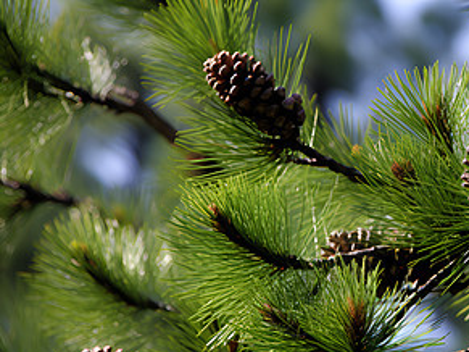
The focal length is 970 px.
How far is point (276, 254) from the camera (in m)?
0.582
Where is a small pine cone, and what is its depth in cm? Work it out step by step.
Location: (255, 94)
Endpoints: (208, 58), (298, 129)
Apparent size = √((298 − 208)² + (129 − 58)²) = 115 px
Actual size ≈ 6.9 cm
Distance = focal length × actual size / apparent size = 970 × 6.9 / 115 = 58.2 cm
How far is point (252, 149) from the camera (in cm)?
61.3
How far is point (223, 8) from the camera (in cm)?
64.6
